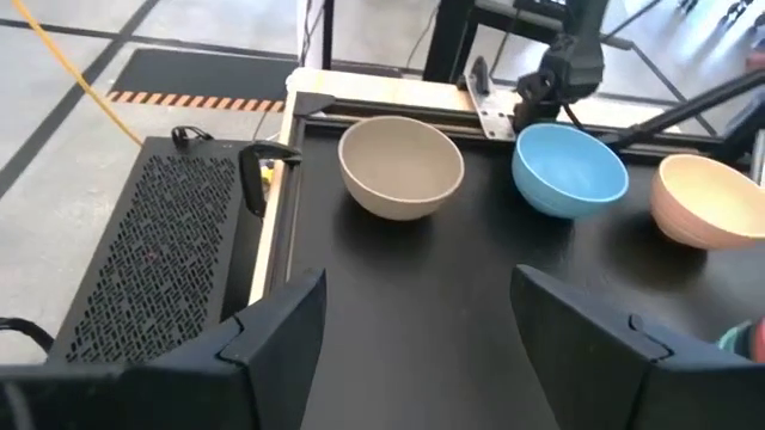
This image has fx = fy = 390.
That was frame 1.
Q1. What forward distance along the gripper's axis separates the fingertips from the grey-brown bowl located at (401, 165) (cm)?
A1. Around 41.0 cm.

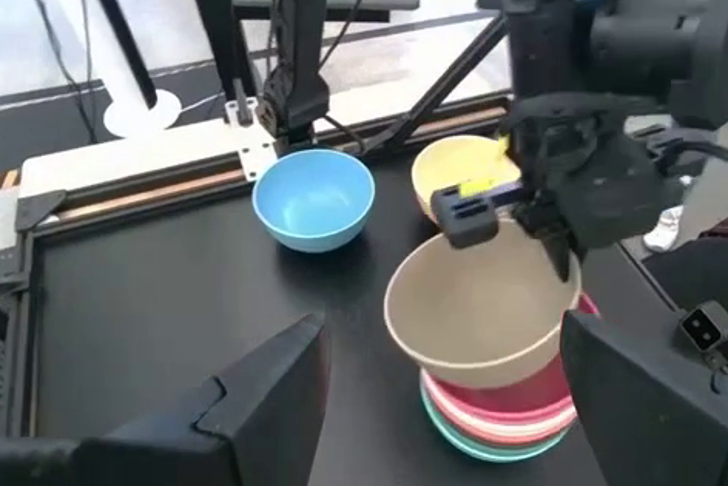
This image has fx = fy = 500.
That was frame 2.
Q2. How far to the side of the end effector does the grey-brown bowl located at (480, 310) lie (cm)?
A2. Right 5.6 cm.

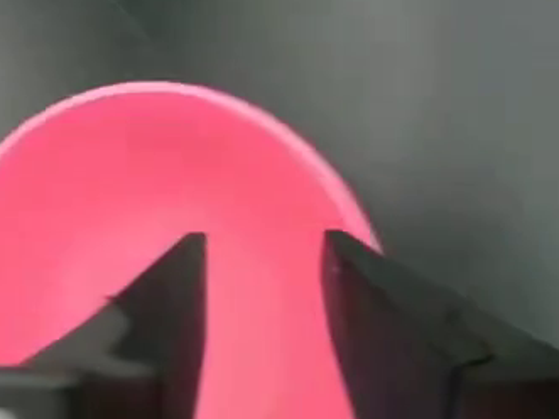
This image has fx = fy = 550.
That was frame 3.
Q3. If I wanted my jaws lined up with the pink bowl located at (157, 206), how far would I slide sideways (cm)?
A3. Left 3.0 cm.

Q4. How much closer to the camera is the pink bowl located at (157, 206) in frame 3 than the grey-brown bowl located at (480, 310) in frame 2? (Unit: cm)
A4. 23.1 cm.

